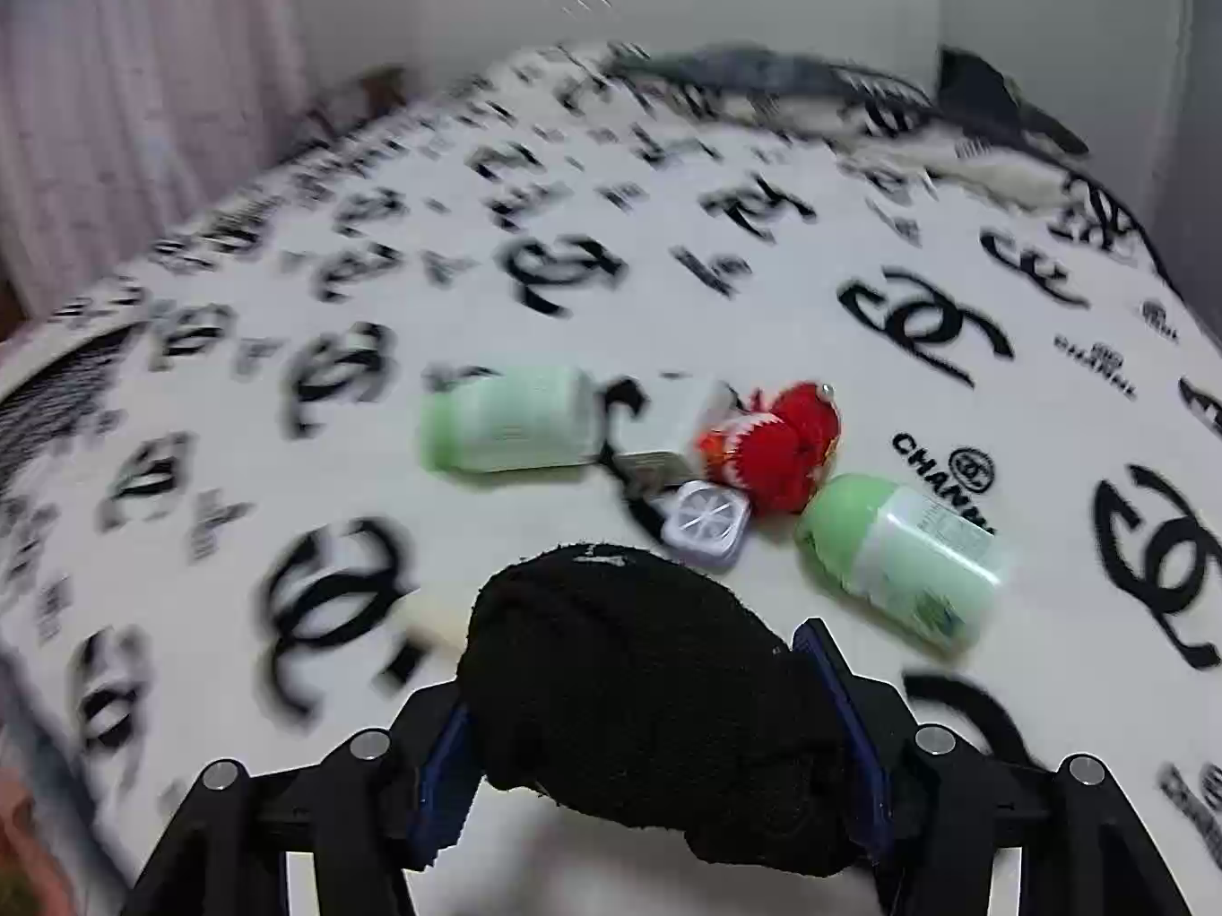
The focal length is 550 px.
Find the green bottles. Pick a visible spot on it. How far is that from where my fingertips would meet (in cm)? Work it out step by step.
Where the fingertips would meet: pixel (658, 653), depth ≈ 12.9 cm
Green bottles: pixel (507, 420), depth ≈ 23.9 cm
Ahead = object depth - fingertip depth = 23.9 - 12.9 = 11.0 cm
Right of the fingertips ≈ -6.7 cm
Down from the fingertips ≈ -7.2 cm
Distance = sqrt(ahead^2 + right^2 + down^2) = sqrt(11.0^2 + (-6.7)^2 + (-7.2)^2) = 14.8 cm
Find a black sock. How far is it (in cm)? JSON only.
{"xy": [650, 685], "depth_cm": 8.8}
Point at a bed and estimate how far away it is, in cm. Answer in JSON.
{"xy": [829, 146], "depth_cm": 53.9}
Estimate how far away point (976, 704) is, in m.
0.167
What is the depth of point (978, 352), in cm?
28.4
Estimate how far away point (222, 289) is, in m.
0.431
